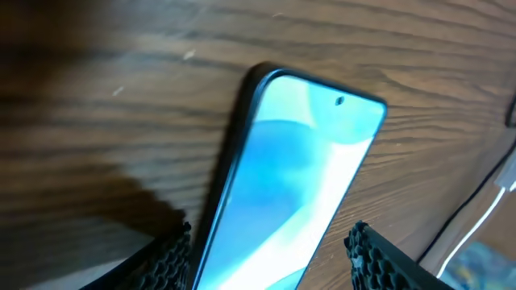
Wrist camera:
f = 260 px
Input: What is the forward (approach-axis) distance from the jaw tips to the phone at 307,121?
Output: Estimated 0.02 meters.
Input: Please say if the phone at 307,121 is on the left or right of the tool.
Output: Right for the phone at 307,121.
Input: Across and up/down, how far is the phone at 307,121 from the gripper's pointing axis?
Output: Move 0.02 meters to the right and 0.04 meters up.
